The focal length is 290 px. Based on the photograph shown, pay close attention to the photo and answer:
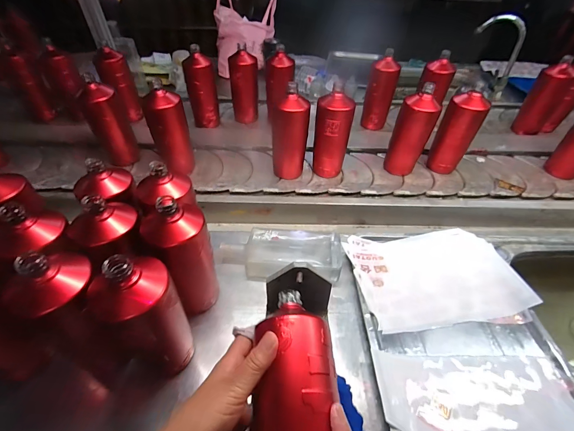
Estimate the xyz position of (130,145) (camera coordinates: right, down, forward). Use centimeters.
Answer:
(-42.2, -18.9, 77.6)

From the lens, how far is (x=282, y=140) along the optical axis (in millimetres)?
659

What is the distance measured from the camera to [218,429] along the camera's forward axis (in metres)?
0.234

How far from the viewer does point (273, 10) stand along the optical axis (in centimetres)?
116.9

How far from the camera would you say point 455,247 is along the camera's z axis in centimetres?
58.7

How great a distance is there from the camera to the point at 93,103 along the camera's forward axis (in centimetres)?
64.7

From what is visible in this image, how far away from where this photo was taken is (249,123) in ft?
3.018

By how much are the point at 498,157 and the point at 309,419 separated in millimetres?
854

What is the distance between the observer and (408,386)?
410 mm

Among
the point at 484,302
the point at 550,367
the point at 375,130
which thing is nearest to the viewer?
the point at 550,367

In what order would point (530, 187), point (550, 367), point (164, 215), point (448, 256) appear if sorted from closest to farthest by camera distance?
point (164, 215)
point (550, 367)
point (448, 256)
point (530, 187)

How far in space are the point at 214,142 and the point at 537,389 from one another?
0.859 metres

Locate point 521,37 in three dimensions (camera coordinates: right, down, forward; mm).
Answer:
(811, -615, 994)

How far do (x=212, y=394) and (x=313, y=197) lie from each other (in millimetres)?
486

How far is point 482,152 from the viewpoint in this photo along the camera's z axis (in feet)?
2.705

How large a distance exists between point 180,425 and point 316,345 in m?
0.135

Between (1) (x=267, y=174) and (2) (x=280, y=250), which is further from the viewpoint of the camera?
(1) (x=267, y=174)

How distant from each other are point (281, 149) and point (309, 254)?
274 millimetres

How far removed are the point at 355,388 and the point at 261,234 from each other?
297 millimetres

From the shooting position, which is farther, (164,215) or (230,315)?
(230,315)

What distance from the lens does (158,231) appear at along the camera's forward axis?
1.220 ft

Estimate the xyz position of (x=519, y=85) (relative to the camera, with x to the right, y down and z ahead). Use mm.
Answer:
(1054, -591, 1302)

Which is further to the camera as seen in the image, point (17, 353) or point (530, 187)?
point (530, 187)
